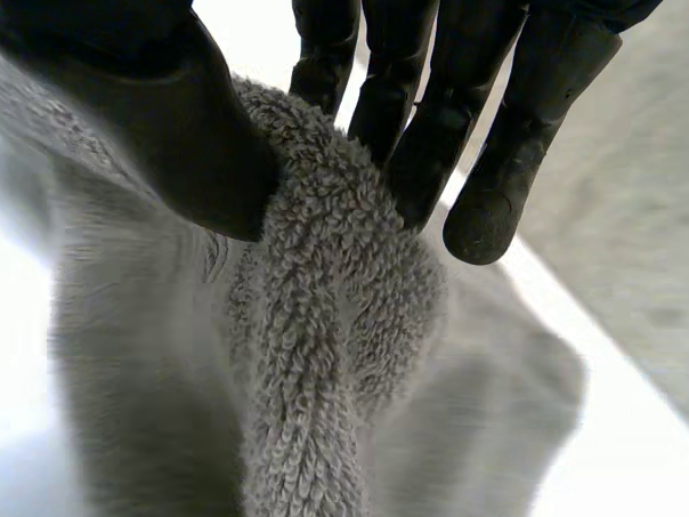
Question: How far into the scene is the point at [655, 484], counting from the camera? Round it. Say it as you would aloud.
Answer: forty-five centimetres

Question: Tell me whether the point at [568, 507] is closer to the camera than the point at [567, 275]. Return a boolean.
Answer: true

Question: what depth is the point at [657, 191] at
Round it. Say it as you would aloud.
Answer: fifty-seven centimetres

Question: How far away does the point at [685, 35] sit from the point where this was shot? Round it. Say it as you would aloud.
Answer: fifty-five centimetres

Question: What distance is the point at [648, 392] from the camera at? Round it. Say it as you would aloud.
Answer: fifty-six centimetres

